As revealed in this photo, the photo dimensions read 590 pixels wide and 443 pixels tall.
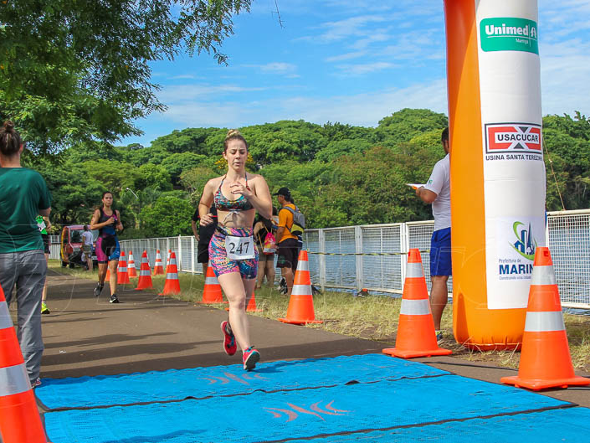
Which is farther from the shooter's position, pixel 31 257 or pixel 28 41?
pixel 28 41

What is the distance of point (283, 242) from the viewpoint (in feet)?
42.0

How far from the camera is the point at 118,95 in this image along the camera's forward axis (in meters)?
15.1

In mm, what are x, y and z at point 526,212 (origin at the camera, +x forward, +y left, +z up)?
(6298, -2081, 82)

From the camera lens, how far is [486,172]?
632 centimetres

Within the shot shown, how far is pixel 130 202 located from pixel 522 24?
61.9 meters

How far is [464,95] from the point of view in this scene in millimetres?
6534

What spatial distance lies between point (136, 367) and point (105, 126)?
11467 millimetres

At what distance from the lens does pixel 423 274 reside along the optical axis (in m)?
6.58

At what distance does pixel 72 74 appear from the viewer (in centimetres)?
1536

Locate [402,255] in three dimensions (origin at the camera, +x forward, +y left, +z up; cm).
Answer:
(1247, -190, -61)

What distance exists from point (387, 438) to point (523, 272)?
3.15 metres

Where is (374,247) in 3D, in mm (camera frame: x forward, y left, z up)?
(13526, -1527, -499)

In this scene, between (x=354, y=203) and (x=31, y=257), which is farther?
(x=354, y=203)

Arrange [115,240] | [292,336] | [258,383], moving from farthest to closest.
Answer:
[115,240], [292,336], [258,383]

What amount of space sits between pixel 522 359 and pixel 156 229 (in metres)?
41.7

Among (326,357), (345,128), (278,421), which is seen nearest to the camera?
(278,421)

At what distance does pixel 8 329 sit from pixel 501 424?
2641 mm

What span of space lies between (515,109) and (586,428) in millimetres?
3445

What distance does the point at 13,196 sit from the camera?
526 centimetres

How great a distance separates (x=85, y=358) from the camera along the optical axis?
688cm

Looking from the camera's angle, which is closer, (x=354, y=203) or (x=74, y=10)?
(x=74, y=10)

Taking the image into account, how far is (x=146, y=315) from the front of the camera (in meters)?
10.9
